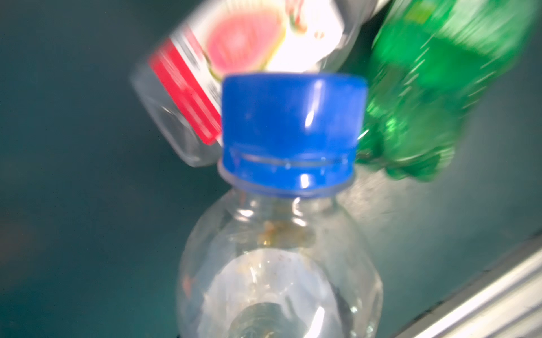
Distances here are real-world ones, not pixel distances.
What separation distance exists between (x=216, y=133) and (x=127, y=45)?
11.3cm

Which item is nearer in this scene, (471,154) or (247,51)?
(247,51)

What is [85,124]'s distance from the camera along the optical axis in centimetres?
16.3

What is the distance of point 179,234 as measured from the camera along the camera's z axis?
178mm

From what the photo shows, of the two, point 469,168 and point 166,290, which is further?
point 166,290

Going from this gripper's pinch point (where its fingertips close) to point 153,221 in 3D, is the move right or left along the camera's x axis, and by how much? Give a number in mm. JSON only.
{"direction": "left", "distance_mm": 108}

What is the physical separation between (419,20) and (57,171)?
29.6 centimetres

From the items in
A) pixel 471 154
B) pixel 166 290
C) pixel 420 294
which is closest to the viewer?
pixel 471 154

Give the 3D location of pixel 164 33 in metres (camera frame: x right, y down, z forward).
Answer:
(-0.079, -0.103, 0.144)

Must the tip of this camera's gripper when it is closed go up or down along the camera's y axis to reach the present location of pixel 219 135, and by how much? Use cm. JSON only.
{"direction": "up", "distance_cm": 7.5}

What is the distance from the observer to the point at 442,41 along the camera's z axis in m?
0.102

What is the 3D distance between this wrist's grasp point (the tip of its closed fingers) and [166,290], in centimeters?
15.3

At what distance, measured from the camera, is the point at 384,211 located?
16.0 centimetres

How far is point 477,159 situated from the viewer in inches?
5.75

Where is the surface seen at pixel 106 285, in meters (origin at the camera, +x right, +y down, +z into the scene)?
(-0.170, 0.105, 0.197)

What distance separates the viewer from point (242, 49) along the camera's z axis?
0.102 m

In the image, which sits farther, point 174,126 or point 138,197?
point 138,197

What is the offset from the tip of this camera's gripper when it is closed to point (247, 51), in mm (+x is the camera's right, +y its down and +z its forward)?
(-11, -115, 8)

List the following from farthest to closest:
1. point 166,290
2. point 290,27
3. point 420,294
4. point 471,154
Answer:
1. point 166,290
2. point 420,294
3. point 471,154
4. point 290,27

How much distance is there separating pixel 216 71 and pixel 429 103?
0.121 m

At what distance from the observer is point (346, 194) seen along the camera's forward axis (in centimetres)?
15.9

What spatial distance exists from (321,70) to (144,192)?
171mm

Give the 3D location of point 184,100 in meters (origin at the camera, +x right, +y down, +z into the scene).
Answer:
(-0.049, -0.042, 0.110)

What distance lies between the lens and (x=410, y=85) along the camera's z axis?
10.8 cm

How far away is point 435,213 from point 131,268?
0.937 ft

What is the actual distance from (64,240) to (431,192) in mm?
343

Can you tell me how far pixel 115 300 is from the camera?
0.200 meters
